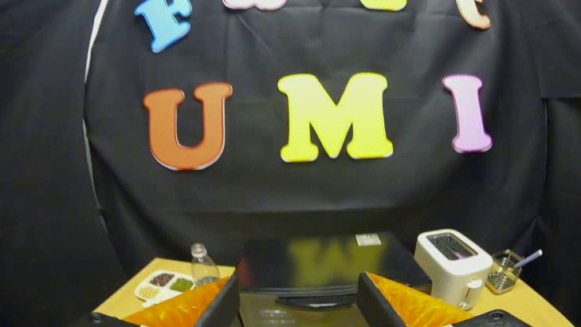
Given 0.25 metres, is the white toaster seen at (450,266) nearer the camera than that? Nope
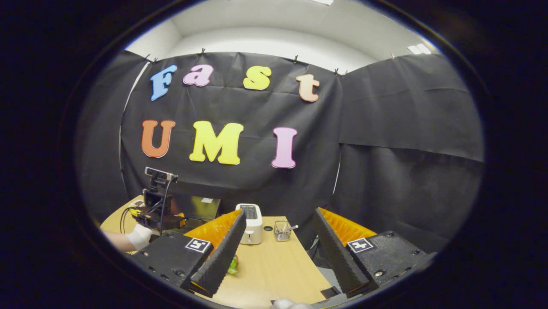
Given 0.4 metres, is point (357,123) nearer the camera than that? Nope
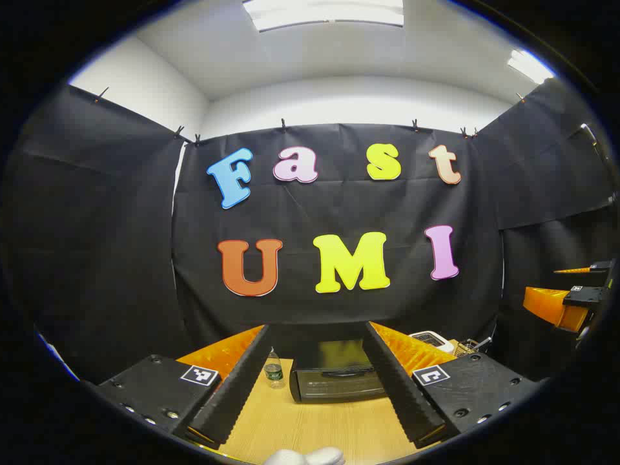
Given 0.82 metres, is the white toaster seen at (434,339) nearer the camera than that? Yep
